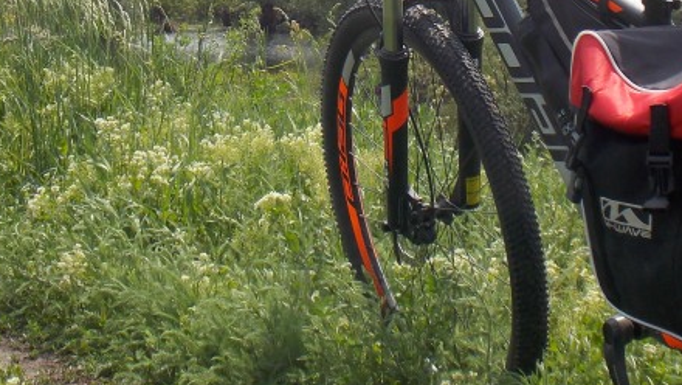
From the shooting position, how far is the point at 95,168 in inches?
183

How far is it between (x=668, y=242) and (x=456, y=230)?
159cm

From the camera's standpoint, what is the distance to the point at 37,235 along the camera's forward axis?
4207 millimetres

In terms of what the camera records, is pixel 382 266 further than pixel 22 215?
No

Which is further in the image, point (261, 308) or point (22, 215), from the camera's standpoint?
point (22, 215)

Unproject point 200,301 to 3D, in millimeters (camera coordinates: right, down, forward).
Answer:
(-387, 301, 3472)

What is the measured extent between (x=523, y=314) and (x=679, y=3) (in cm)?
79

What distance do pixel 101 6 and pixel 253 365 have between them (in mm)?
3244

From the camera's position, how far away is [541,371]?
9.10ft

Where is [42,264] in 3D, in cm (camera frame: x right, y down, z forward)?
(-96, 23, 405)

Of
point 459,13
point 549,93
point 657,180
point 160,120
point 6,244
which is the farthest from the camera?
point 160,120

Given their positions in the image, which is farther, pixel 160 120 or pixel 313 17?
pixel 313 17

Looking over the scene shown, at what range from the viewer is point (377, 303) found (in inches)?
132

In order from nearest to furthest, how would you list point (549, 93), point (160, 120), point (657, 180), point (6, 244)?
point (657, 180), point (549, 93), point (6, 244), point (160, 120)

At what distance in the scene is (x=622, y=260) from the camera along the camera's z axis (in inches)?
77.8

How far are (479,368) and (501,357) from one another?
58mm

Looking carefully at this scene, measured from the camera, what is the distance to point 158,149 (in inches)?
177

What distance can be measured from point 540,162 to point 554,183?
0.28 metres

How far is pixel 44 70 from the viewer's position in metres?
5.46

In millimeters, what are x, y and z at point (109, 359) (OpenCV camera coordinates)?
(-655, 470, 3570)

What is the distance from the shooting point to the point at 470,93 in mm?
2904

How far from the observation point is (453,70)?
2.98 m

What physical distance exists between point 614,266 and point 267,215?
7.04ft
